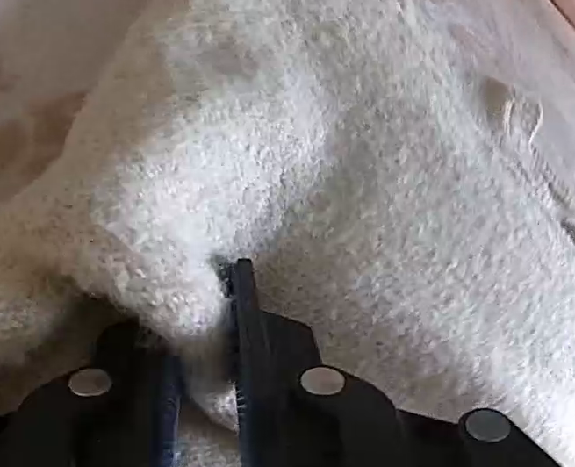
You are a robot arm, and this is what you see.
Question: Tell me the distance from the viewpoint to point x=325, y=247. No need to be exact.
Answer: 0.14 meters.

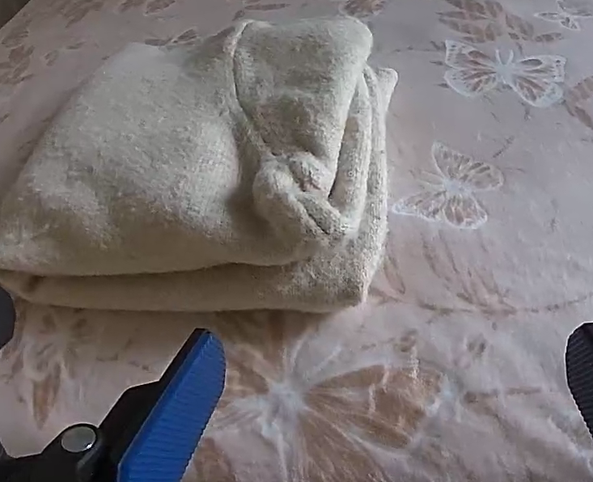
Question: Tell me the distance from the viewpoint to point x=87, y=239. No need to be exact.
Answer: 0.25 meters.

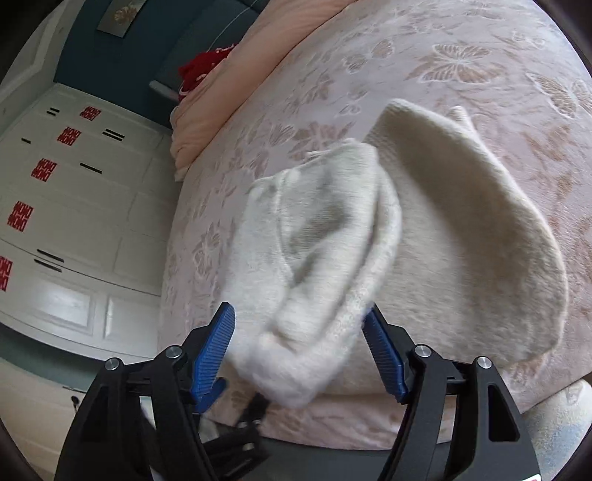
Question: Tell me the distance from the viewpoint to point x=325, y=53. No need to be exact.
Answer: 0.44 meters.

